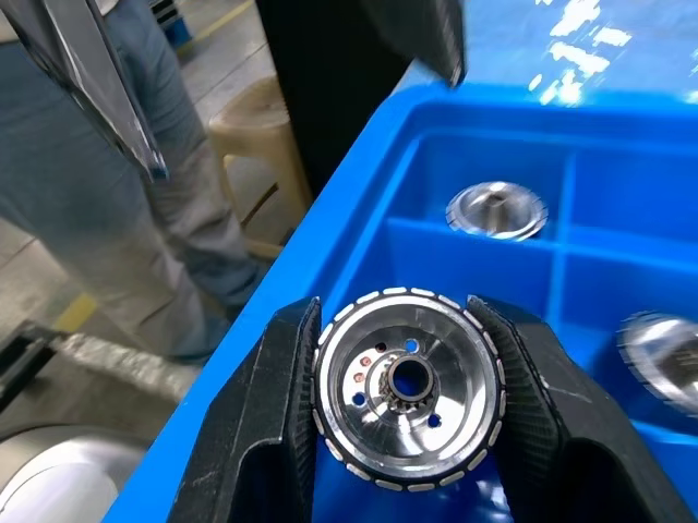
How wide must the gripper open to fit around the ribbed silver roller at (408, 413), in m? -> About 0.033 meters.
